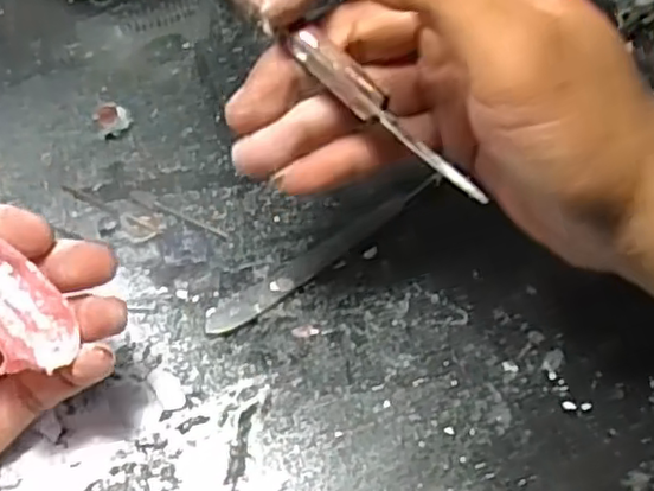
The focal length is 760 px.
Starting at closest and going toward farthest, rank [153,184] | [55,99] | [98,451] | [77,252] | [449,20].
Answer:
[449,20]
[77,252]
[98,451]
[153,184]
[55,99]

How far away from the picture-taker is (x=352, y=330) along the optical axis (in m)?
0.292

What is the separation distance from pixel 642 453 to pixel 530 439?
0.125ft

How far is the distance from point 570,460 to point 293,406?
0.097m

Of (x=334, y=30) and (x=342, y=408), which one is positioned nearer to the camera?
(x=334, y=30)

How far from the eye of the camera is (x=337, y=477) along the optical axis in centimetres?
25.1

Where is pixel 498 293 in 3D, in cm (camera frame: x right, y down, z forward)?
(6.9, 1.9, 30.4)

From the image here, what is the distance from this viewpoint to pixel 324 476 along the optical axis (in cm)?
25.2

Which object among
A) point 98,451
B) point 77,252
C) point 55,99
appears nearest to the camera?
point 77,252

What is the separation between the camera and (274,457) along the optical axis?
257mm

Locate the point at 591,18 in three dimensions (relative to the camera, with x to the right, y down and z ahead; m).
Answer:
(0.070, -0.060, 0.195)

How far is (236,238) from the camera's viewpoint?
1.067 feet

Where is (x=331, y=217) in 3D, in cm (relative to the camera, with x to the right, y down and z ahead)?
(0.2, -1.2, 33.0)

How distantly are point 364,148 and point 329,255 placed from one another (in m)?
0.078

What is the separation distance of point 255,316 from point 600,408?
0.132 meters

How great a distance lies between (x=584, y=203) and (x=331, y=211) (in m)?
0.150

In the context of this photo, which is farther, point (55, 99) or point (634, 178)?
point (55, 99)

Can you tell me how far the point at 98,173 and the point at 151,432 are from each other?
0.140 m

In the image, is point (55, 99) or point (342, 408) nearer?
point (342, 408)

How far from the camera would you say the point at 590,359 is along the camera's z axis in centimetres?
28.2

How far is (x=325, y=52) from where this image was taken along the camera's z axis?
22.9 cm

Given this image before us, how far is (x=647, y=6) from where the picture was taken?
422 millimetres

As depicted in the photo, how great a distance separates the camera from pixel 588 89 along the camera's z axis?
18.9 centimetres
